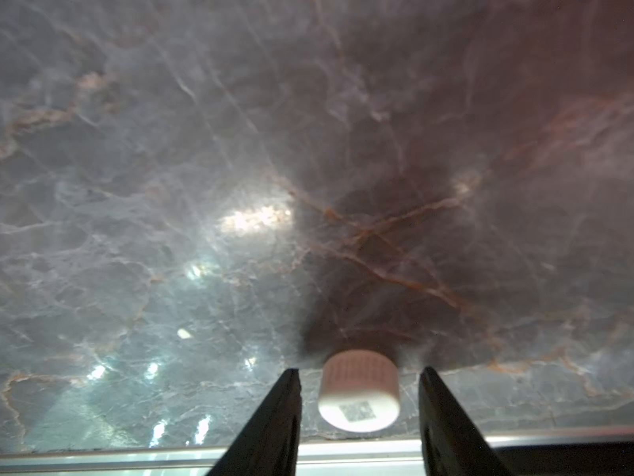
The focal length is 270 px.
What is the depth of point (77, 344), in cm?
10.4
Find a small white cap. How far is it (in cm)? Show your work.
Position in the image: (359, 397)
Opposite edges: (320, 391), (398, 391)
Size in pixels = 398 - 320 = 78 px
True size: about 2.8 cm
Depth = focal length * true size / size in pixels = 270 * 2.8 / 78 = 9.7 cm
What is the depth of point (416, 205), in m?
0.069
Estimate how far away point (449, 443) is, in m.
0.064
